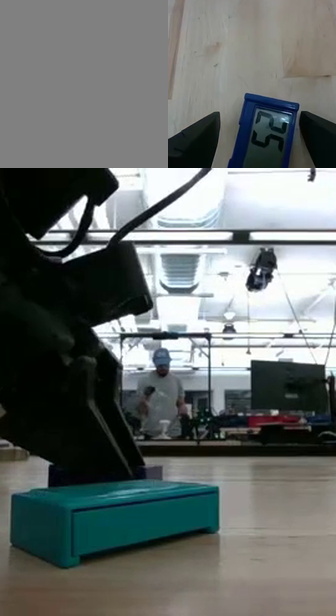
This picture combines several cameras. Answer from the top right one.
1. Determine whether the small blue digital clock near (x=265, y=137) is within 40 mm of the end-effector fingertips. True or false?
True.
